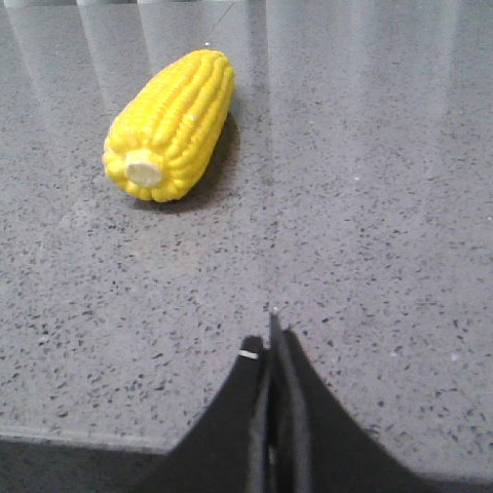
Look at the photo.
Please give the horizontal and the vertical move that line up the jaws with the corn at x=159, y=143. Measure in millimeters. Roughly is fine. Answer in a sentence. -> The lateral and vertical move bringing the gripper in line with the corn at x=159, y=143 is 52 mm left and 28 mm up.
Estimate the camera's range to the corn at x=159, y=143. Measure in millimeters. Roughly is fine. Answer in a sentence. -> The corn at x=159, y=143 lies at roughly 235 mm from the camera.
